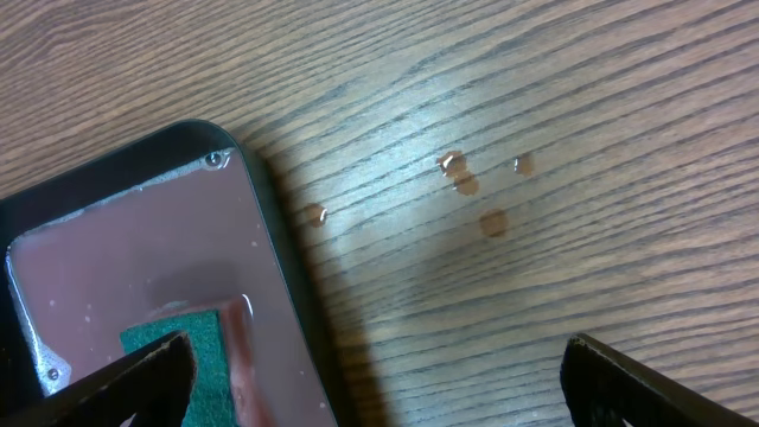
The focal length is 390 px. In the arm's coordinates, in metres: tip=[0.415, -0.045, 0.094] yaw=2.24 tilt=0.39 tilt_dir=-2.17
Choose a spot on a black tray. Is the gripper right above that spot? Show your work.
Black tray: at (119, 261)
Going straight down, the gripper lands at: (401, 270)
Gap right in the picture: about -0.157 m
Gap up in the picture: about 0.001 m
Picture right, in the arm's axes = (cos(yaw), sin(yaw)) = (cos(2.24), sin(2.24)) = (-0.620, 0.784)
Picture up, in the arm's axes = (-sin(yaw), cos(yaw)) = (-0.784, -0.620)
Move = gap right * picture right + gap up * picture up = -0.157 * (-0.620, 0.784) + 0.001 * (-0.784, -0.620) = (0.097, -0.124) m
Target = tip + move = (0.415, -0.045) + (0.097, -0.124) = (0.512, -0.169) m
Distance to move = sqrt(0.097^2 + (-0.124)^2) = 0.157 m
Lined up (within 0.02 m)? 0.157 >= 0.02, so no
